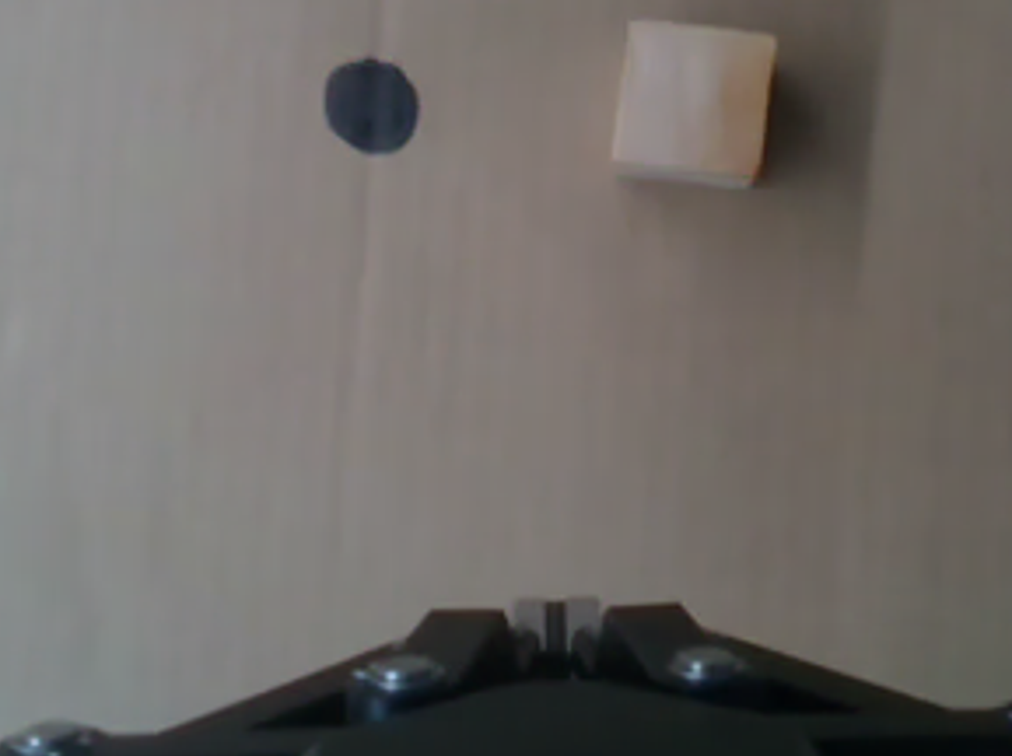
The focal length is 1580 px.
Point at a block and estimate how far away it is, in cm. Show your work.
Position in the image: (691, 106)
Edge pixels: (684, 179), (703, 26)
Apparent size = √((703 − 684)² + (179 − 26)²) = 154 px
Real size ≈ 3.1 cm
Distance from the camera = focal length × real size ÷ apparent size = 1580 × 3.1 ÷ 154 = 31.8 cm
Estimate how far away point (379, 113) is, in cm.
34.7
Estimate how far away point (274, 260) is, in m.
0.345
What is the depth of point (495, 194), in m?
0.346
